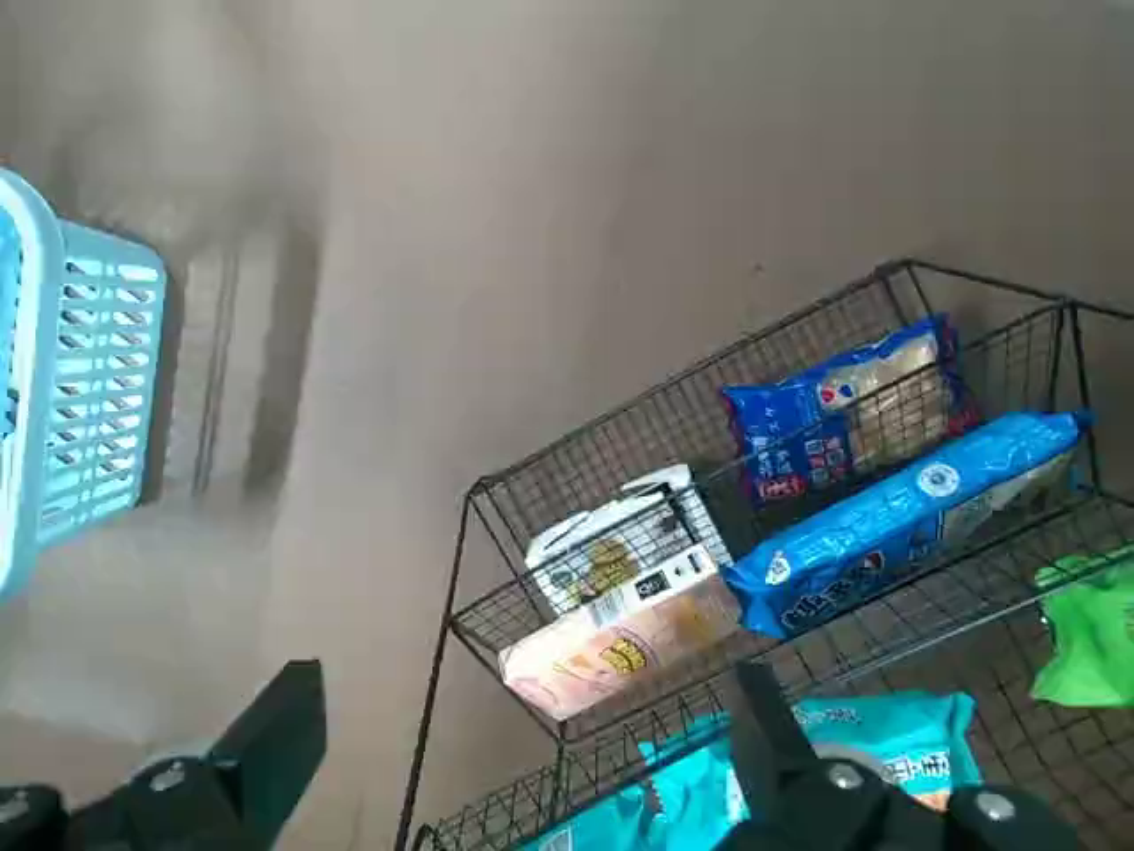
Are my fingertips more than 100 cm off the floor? Nope
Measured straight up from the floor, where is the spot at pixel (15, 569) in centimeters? 18.3 cm
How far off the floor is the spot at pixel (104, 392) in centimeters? 7.7 cm
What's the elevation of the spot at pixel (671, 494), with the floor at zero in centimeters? 6.2 cm
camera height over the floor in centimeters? 61.2 cm
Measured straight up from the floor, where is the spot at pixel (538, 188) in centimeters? 0.0 cm
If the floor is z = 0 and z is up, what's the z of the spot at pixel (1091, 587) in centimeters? 38.0 cm
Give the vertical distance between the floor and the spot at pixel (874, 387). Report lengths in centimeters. 5.4 cm
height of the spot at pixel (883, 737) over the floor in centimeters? 37.8 cm
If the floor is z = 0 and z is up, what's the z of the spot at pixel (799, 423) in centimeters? 5.9 cm
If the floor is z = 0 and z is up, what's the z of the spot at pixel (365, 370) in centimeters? 0.0 cm
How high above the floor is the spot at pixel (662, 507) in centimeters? 6.1 cm
